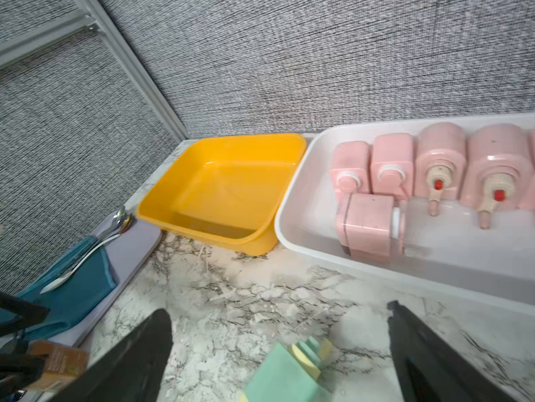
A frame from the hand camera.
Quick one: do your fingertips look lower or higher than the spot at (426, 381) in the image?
higher
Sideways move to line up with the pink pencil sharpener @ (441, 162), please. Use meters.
0.20 m right
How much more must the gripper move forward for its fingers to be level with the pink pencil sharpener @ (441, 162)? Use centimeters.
21 cm
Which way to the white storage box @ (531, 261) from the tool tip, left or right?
right
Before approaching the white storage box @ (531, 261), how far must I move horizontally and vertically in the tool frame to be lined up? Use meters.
0.28 m right, 0.09 m down
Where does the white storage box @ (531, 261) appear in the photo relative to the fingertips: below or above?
above
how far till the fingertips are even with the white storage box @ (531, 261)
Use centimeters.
13 cm
